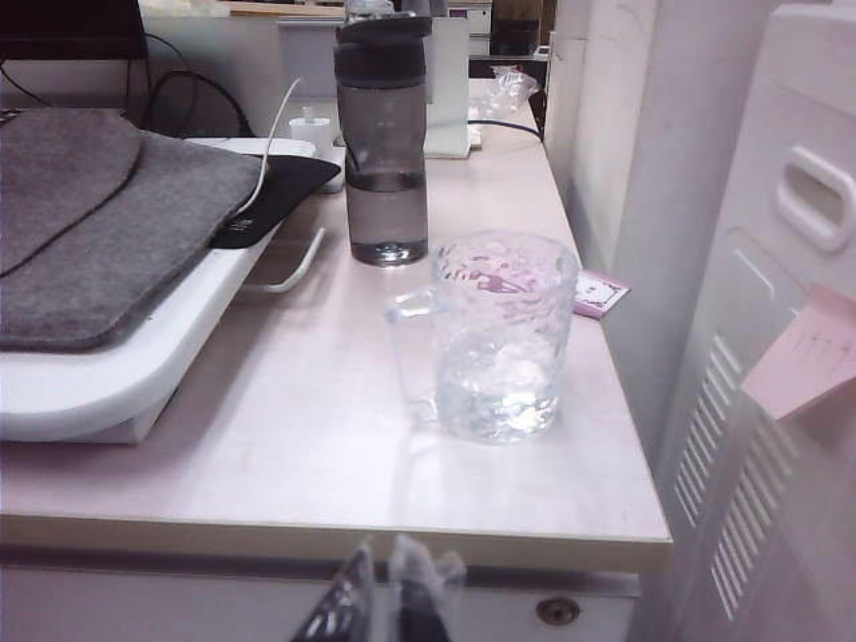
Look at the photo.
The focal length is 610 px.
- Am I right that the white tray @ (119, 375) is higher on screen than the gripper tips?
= yes
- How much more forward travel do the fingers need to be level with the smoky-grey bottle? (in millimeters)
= 424
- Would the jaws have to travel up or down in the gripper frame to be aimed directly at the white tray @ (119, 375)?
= down
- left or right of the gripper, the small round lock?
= right
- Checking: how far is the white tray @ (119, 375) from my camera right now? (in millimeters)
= 298
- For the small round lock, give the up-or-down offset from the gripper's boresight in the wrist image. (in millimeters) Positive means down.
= +228
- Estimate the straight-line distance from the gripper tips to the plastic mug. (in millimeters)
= 211
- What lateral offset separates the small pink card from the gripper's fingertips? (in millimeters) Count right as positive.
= +131
